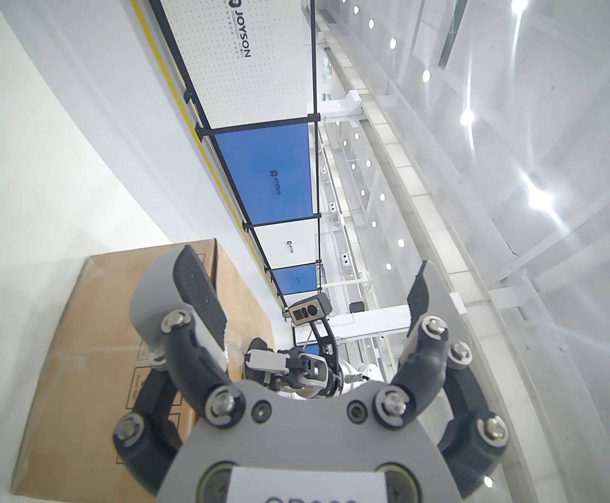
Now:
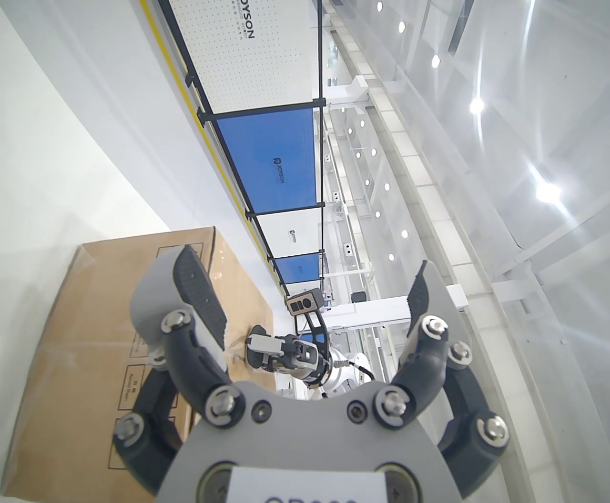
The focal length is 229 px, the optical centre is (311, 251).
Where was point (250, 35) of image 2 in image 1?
[247, 54]
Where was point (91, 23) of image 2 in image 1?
[93, 42]
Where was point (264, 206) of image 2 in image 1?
[261, 218]
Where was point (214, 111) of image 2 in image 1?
[212, 126]
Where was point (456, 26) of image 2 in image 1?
[445, 42]
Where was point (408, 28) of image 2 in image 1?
[399, 44]
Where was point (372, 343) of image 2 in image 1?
[371, 354]
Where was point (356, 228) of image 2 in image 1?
[353, 238]
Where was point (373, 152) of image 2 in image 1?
[368, 163]
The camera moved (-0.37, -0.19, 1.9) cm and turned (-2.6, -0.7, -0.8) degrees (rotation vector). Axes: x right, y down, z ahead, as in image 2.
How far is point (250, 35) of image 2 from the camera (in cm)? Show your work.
In image 1: (247, 54)
Lens distortion: too large to triangulate
Depth ≈ 159.0 cm
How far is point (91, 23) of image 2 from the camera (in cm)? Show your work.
In image 1: (93, 42)
Lens distortion: too large to triangulate
Depth ≈ 88.0 cm
